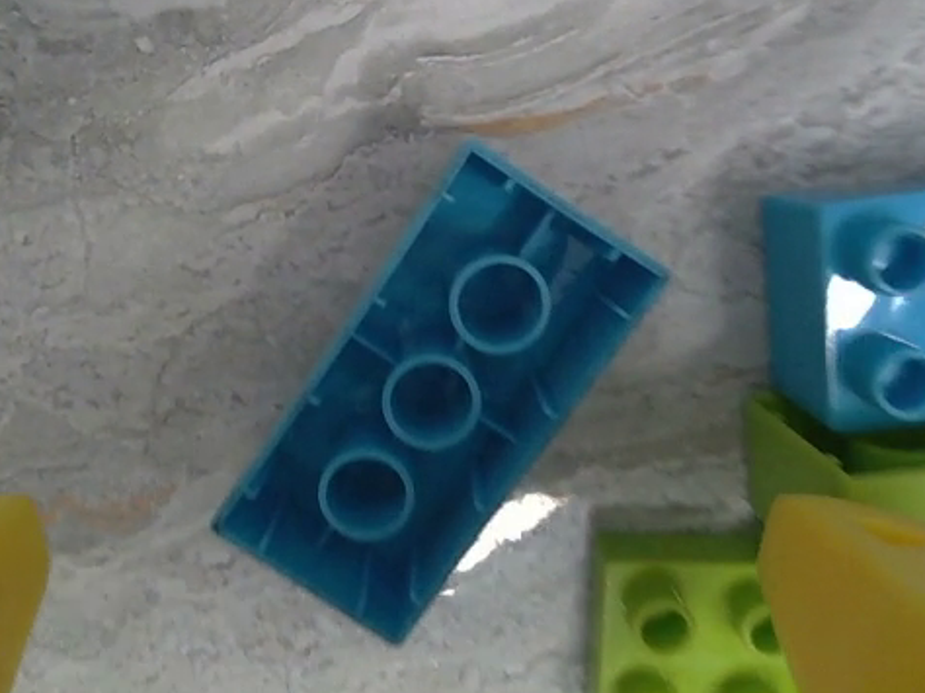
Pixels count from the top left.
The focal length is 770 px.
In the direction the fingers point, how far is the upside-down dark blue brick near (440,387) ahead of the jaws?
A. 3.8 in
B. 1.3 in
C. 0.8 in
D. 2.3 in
C

